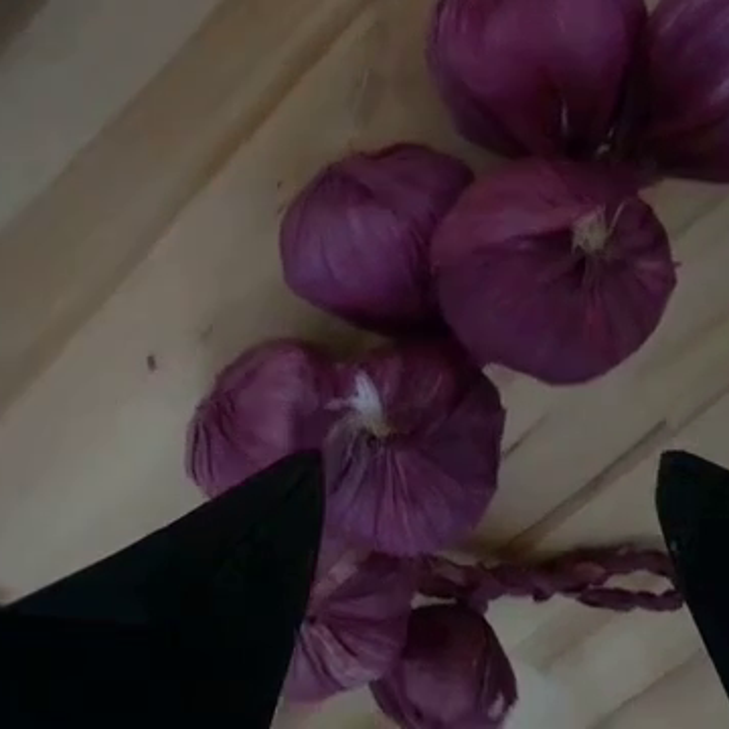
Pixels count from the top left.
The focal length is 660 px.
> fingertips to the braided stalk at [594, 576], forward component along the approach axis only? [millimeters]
124
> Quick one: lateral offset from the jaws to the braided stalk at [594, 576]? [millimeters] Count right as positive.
+50
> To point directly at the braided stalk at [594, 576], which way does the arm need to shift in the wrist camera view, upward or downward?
down
